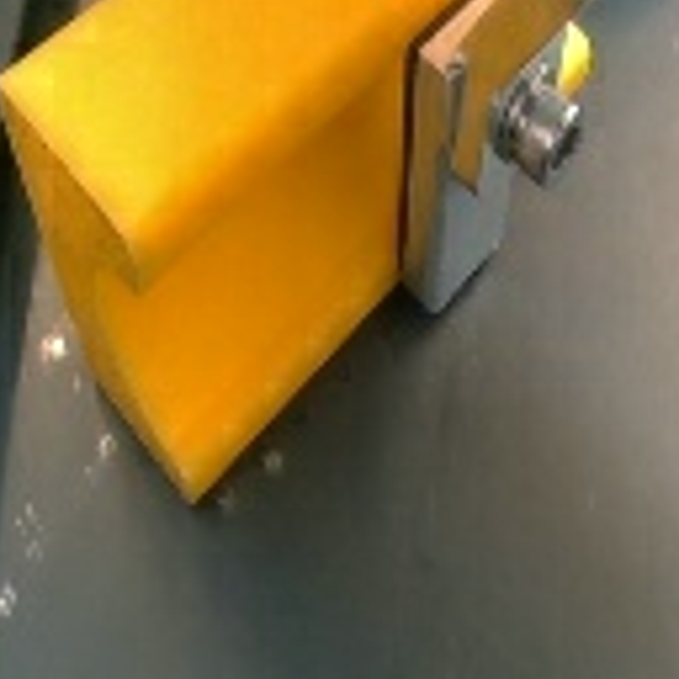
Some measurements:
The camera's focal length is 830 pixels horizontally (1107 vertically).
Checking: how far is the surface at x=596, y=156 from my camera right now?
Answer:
Close to 6.3 inches.
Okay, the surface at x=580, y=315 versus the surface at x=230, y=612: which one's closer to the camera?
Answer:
The closer one is the surface at x=230, y=612.
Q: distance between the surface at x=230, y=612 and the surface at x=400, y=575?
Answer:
Around 1.0 inches.
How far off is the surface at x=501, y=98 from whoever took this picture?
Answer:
Looks like 4.1 inches.
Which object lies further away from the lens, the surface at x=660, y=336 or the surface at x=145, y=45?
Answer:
Farther: the surface at x=660, y=336
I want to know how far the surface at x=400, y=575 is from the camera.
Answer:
About 4.8 inches.
